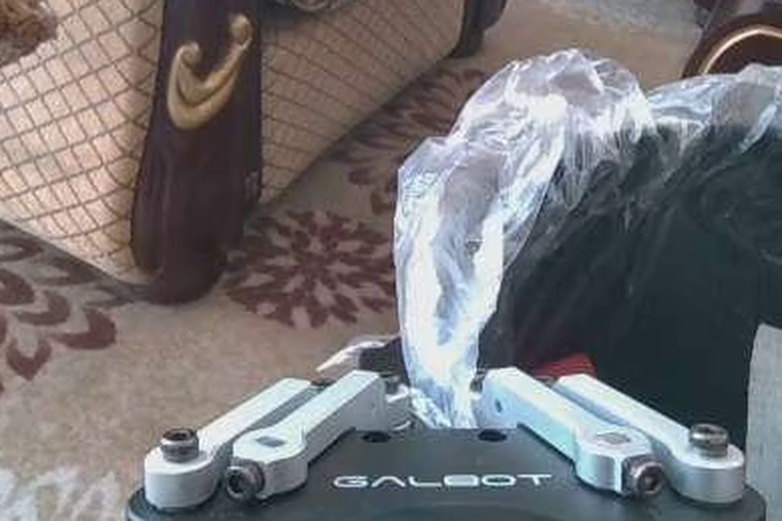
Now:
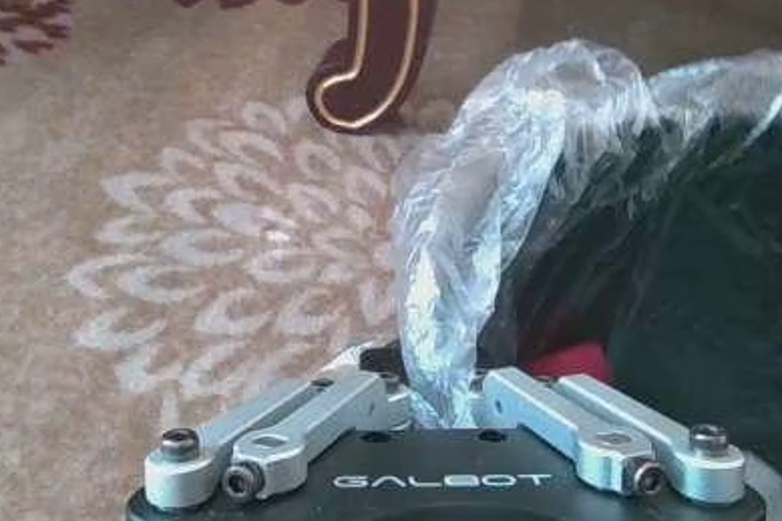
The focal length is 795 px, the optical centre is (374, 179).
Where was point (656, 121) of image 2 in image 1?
moved
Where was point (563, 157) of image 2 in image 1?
moved
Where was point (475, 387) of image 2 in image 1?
moved
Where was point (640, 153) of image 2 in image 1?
moved
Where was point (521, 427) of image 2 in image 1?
moved
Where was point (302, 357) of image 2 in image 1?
out of view
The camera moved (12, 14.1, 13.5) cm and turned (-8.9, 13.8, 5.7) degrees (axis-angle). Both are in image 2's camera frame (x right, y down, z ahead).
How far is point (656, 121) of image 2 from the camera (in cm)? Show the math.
In image 1: it moved, so can't triangulate
Estimated depth ≈ 23.7 cm
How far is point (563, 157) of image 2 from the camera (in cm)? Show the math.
In image 1: it moved, so can't triangulate
Estimated depth ≈ 20.0 cm
